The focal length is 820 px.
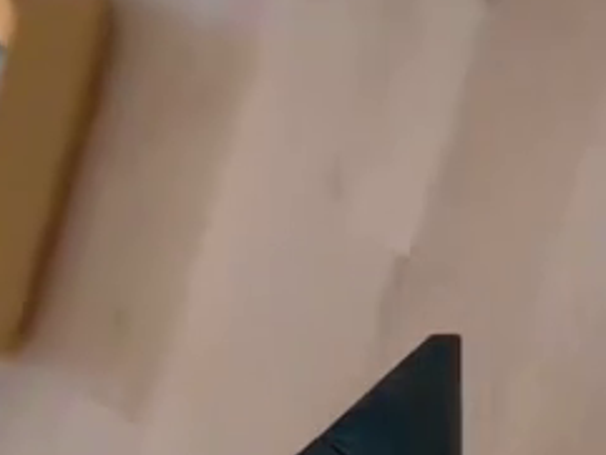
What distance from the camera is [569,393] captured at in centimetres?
23.4

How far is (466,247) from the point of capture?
0.26m

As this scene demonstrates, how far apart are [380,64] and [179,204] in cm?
10.3

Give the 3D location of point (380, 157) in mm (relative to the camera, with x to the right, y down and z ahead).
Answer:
(28, -25, 286)

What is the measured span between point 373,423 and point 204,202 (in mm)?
260

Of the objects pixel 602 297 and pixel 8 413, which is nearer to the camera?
pixel 602 297

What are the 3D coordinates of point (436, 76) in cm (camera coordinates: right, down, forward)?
(4.6, -5.2, 27.7)

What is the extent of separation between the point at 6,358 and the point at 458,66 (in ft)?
0.80

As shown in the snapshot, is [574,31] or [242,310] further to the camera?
[242,310]

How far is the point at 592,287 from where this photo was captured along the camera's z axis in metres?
0.23

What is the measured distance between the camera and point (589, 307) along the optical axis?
23.4 cm

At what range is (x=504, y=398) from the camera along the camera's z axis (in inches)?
9.70

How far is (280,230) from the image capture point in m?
0.31

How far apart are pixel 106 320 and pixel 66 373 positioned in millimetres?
31

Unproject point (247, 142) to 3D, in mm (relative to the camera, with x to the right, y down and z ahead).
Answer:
(-20, -33, 324)

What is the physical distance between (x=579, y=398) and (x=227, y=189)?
0.521 ft

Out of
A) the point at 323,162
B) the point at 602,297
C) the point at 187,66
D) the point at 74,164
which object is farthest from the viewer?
the point at 74,164

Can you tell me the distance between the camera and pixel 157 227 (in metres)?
0.35

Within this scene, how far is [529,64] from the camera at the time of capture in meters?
0.26

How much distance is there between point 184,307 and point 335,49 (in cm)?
11.6

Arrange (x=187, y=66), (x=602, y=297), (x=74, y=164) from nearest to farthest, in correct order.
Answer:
(x=602, y=297), (x=187, y=66), (x=74, y=164)

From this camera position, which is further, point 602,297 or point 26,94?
point 26,94

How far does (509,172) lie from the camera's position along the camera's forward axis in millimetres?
256
